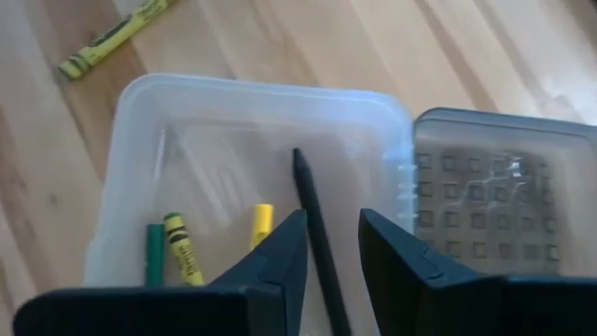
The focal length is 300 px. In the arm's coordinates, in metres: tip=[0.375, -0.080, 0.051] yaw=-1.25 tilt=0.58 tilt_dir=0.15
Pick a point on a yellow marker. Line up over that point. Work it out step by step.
Yellow marker: pixel (263, 222)
Going straight down, the gripper lands at: (310, 224)
Error right in the picture ≈ -0.025 m
Error up in the picture ≈ 0.001 m
Picture right, in the arm's axes = (cos(yaw), sin(yaw)) = (cos(-1.25), sin(-1.25)) = (0.315, -0.949)
Picture up, in the arm's axes = (-sin(yaw), cos(yaw)) = (0.949, 0.315)
Move = error right × picture right + error up × picture up = -0.025 × (0.315, -0.949) + 0.001 × (0.949, 0.315) = (-0.007, 0.024) m
New position = tip + move = (0.375, -0.080) + (-0.007, 0.024) = (0.368, -0.056) m
Distance to move = √((-0.007)² + 0.024²) = 0.025 m
Lined up before moving (within 0.02 m)? 0.025 ≥ 0.02, so no
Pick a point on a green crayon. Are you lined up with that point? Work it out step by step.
Green crayon: pixel (155, 252)
Going straight down, the gripper lands at: (310, 224)
Error right in the picture ≈ -0.077 m
Error up in the picture ≈ -0.013 m
Picture right, in the arm's axes = (cos(yaw), sin(yaw)) = (cos(-1.25), sin(-1.25)) = (0.315, -0.949)
Picture up, in the arm's axes = (-sin(yaw), cos(yaw)) = (0.949, 0.315)
Move = error right × picture right + error up × picture up = -0.077 × (0.315, -0.949) + (-0.013) × (0.949, 0.315) = (-0.037, 0.069) m
New position = tip + move = (0.375, -0.080) + (-0.037, 0.069) = (0.338, -0.011) m
Distance to move = √((-0.037)² + 0.069²) = 0.078 m
Lined up (within 0.02 m)? 0.078 ≥ 0.02, so no
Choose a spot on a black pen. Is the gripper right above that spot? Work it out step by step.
Black pen: pixel (308, 202)
Going straight down, the gripper lands at: (310, 224)
Error right in the picture ≈ -0.001 m
Error up in the picture ≈ 0.012 m
Picture right, in the arm's axes = (cos(yaw), sin(yaw)) = (cos(-1.25), sin(-1.25)) = (0.315, -0.949)
Picture up, in the arm's axes = (-sin(yaw), cos(yaw)) = (0.949, 0.315)
Move = error right × picture right + error up × picture up = -0.001 × (0.315, -0.949) + 0.012 × (0.949, 0.315) = (0.011, 0.005) m
New position = tip + move = (0.375, -0.080) + (0.011, 0.005) = (0.386, -0.075) m
Distance to move = √(0.011² + 0.005²) = 0.012 m
Lined up (within 0.02 m)? 0.012 < 0.02, so yes
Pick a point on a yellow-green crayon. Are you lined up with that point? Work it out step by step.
Yellow-green crayon: pixel (182, 247)
Going straight down, the gripper lands at: (310, 224)
Error right in the picture ≈ -0.065 m
Error up in the picture ≈ -0.011 m
Picture right, in the arm's axes = (cos(yaw), sin(yaw)) = (cos(-1.25), sin(-1.25)) = (0.315, -0.949)
Picture up, in the arm's axes = (-sin(yaw), cos(yaw)) = (0.949, 0.315)
Move = error right × picture right + error up × picture up = -0.065 × (0.315, -0.949) + (-0.011) × (0.949, 0.315) = (-0.031, 0.058) m
New position = tip + move = (0.375, -0.080) + (-0.031, 0.058) = (0.344, -0.022) m
Distance to move = √((-0.031)² + 0.058²) = 0.066 m
Lined up (within 0.02 m)? 0.066 ≥ 0.02, so no
